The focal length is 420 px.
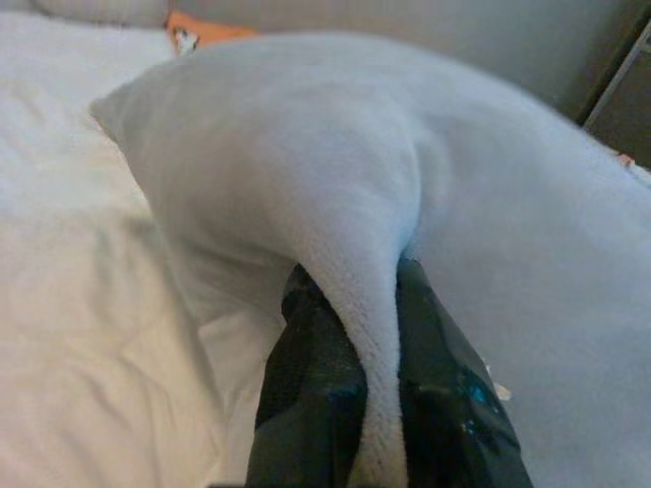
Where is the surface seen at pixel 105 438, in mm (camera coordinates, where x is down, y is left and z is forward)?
(109, 127, 230)

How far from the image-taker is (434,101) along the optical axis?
0.456ft

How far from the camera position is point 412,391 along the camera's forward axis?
57 mm

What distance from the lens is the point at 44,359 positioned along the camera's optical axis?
0.26m

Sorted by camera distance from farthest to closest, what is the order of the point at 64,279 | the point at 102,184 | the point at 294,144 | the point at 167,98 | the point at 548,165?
the point at 102,184
the point at 64,279
the point at 167,98
the point at 548,165
the point at 294,144

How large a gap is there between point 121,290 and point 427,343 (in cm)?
31.1

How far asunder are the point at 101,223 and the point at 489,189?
362 millimetres

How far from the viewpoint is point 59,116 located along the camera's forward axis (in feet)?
1.70

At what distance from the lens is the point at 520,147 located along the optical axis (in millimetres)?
129

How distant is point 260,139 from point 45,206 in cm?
37.7

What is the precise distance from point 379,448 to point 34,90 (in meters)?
0.69

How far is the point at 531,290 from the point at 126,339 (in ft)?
0.89

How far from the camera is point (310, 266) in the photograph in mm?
69

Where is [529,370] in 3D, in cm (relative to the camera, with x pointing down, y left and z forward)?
(2.7, -4.3, 8.9)

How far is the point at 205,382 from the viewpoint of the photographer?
0.27m

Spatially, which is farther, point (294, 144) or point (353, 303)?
point (294, 144)

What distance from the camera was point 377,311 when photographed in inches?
2.50

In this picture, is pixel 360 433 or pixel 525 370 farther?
pixel 525 370

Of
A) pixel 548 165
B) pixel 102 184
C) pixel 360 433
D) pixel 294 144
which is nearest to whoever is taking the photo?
pixel 360 433

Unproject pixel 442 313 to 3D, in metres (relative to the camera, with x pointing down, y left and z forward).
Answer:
(0.011, -0.018, 0.067)

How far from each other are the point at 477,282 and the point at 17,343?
296mm

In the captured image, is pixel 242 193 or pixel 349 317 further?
pixel 242 193

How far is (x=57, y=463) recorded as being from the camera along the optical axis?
0.711 ft
